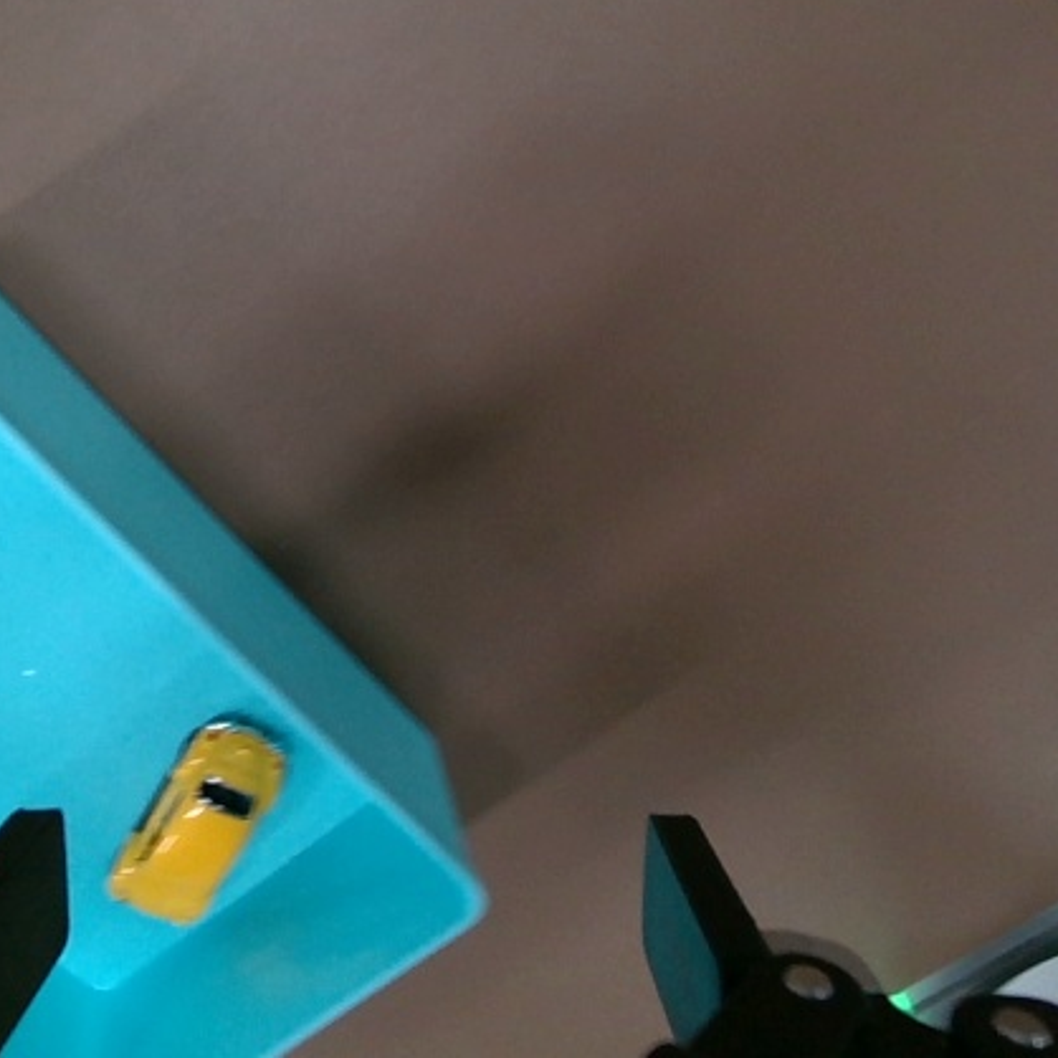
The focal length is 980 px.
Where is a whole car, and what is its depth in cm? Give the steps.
Position in the image: (198, 818)
Edges: (144, 913), (256, 732)
Size in pixels = sqrt((256 - 144)**2 + (913 - 732)**2) = 213 px
Actual size ~ 9.6 cm
Depth = focal length * actual size / size in pixels = 980 * 9.6 / 213 = 44.2 cm
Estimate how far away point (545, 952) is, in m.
0.500
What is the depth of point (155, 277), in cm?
38.1
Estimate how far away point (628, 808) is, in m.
0.476
